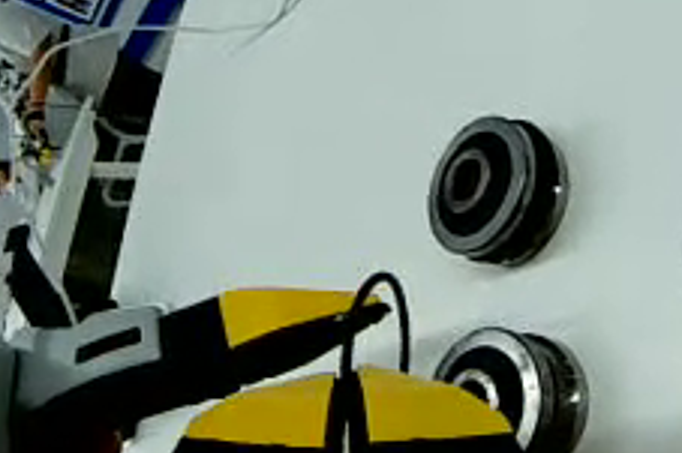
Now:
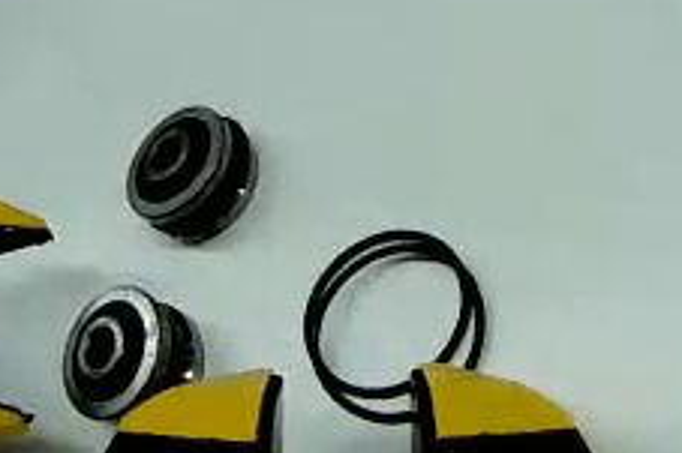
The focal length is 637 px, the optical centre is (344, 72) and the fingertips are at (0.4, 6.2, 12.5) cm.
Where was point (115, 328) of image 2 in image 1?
[482, 378]
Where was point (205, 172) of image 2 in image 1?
[516, 182]
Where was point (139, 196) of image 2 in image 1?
[452, 234]
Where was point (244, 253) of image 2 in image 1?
[590, 247]
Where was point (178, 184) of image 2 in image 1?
[491, 206]
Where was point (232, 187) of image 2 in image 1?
[548, 188]
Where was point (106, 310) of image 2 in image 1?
[463, 363]
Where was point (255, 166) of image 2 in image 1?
[562, 158]
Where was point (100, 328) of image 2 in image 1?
[465, 383]
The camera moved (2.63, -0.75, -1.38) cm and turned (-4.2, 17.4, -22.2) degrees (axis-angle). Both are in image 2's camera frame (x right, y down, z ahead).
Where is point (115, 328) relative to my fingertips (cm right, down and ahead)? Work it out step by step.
In image 1: (482, 378)
Lens distortion: too large to triangulate
Depth ~ 16.0 cm
Right of the camera ~ -6.4 cm
Down from the camera ~ 7.2 cm
From the fingertips = (right, down, depth) - fingertips = (-6.4, 7.2, 16.0) - (0.4, 6.2, 12.5) = (-6.8, 1.0, 3.5) cm
Between the fingers? no
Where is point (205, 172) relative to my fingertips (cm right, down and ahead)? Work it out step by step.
In image 1: (516, 182)
Lens distortion: too large to triangulate
Depth ~ 18.5 cm
Right of the camera = (x - centre x) * depth / focal length = (205 - 344) * 18.5 / 637 = -4.0 cm
Down from the camera = (y - centre y) * depth / focal length = (172 - 72) * 18.5 / 637 = 2.9 cm
From the fingertips = (right, down, depth) - fingertips = (-4.0, 2.9, 18.5) - (0.4, 6.2, 12.5) = (-4.4, -3.3, 6.0) cm
Between the fingers? no
